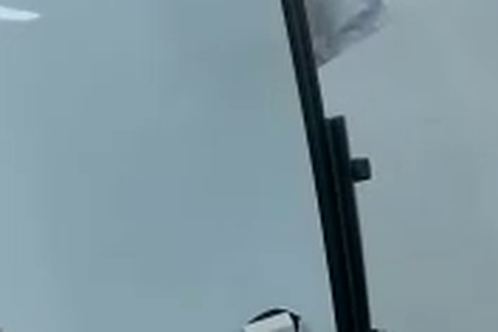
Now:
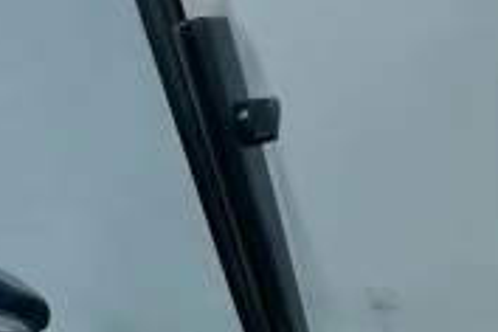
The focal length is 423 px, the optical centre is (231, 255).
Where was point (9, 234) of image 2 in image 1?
[152, 238]
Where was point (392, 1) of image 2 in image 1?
[371, 93]
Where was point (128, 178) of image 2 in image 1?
[271, 198]
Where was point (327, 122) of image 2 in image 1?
hidden
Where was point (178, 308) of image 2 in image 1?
[287, 283]
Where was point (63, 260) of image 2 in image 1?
[200, 255]
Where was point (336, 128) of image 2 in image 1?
hidden
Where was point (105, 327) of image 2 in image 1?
[221, 306]
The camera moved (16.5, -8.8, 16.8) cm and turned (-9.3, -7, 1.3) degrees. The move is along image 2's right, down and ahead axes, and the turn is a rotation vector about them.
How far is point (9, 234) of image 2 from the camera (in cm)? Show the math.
Match in image 1: (152, 238)
Lens distortion: too large to triangulate
Estimated depth ≈ 36.0 cm
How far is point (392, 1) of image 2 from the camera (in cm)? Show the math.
Match in image 1: (371, 93)
Lens distortion: too large to triangulate
Estimated depth ≈ 83.5 cm
